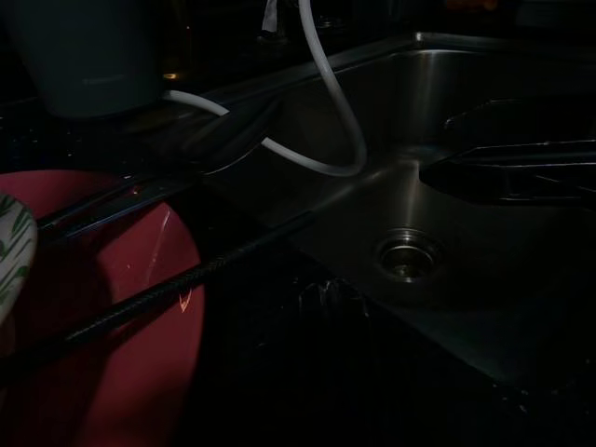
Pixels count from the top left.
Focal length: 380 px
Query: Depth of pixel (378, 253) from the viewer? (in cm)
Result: 48.4 centimeters
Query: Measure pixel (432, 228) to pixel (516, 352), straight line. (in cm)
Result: 20.8 centimeters
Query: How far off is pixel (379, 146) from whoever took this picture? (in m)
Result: 0.588 meters
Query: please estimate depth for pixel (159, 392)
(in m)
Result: 0.097 meters
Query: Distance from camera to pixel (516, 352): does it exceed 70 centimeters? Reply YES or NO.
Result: NO
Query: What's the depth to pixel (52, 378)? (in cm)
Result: 11.0 centimeters
